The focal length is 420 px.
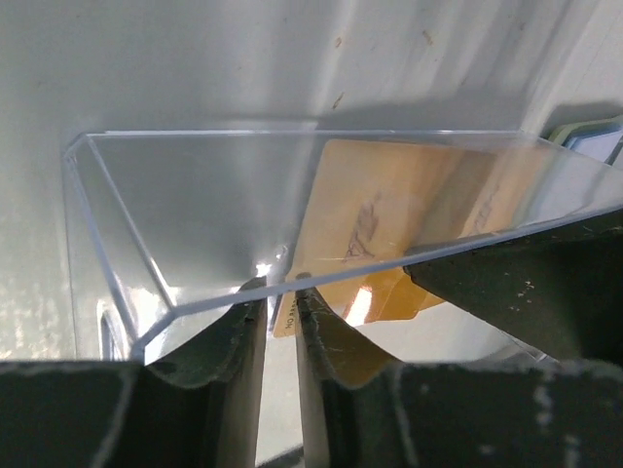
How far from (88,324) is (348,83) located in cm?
10.7

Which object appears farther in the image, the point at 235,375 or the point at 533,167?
the point at 533,167

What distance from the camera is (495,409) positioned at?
0.03m

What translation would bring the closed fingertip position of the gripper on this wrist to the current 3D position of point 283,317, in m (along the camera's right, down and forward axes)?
(0.001, 0.015, 0.024)

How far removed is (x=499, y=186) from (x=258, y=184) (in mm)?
93

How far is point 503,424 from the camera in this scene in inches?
1.24

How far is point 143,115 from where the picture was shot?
0.10 m

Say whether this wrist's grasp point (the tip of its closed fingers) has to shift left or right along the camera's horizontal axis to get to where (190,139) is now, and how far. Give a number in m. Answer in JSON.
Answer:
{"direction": "left", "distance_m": 0.019}

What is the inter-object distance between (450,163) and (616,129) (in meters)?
0.15

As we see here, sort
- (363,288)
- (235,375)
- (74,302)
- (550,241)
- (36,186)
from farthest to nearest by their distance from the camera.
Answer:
(363,288) → (550,241) → (74,302) → (36,186) → (235,375)

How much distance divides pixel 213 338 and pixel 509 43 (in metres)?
0.15

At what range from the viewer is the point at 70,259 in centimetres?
10.6

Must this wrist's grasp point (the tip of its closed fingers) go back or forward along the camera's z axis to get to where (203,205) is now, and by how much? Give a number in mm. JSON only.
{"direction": "back", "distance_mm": 29}

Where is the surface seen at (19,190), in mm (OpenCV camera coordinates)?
(-66, -10, 89)

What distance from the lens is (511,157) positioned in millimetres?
182

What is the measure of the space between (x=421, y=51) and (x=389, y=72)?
1.4cm

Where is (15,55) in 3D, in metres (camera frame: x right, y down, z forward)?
(-0.057, -0.034, 0.076)

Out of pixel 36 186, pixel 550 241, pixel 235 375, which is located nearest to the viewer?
pixel 235 375

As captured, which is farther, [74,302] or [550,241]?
[550,241]

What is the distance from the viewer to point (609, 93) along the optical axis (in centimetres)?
23.6

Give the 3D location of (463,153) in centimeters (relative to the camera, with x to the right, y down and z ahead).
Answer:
(6.0, -3.2, 17.0)

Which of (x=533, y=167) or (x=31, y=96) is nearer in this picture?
(x=31, y=96)

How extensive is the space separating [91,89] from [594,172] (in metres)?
0.21

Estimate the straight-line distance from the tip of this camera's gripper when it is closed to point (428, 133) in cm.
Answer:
8.3

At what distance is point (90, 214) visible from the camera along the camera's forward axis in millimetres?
98

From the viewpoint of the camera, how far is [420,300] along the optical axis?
0.20 metres

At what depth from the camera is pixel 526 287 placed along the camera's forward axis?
15.3 centimetres
